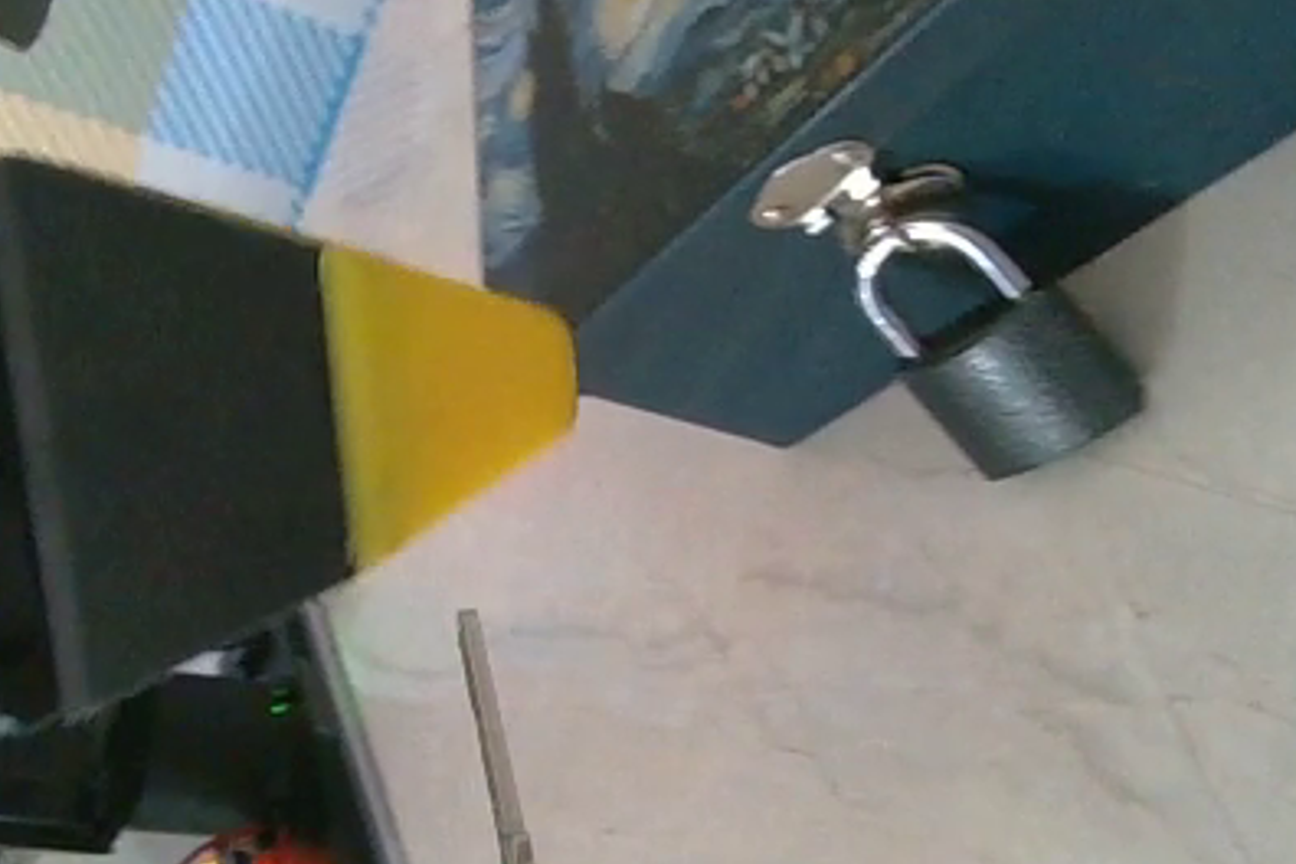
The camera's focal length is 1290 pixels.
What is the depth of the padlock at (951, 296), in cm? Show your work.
Physical span: about 2.6 cm
Edge pixels: (893, 350), (1003, 251)
Apparent span = sqrt((1003 - 893)^2 + (350 - 251)^2) = 148 px
Distance from the camera = focal length * physical span / apparent span = 1290 * 2.6 / 148 = 22.7 cm
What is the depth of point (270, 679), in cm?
52.9
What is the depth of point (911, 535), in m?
0.259
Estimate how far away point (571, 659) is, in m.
0.360
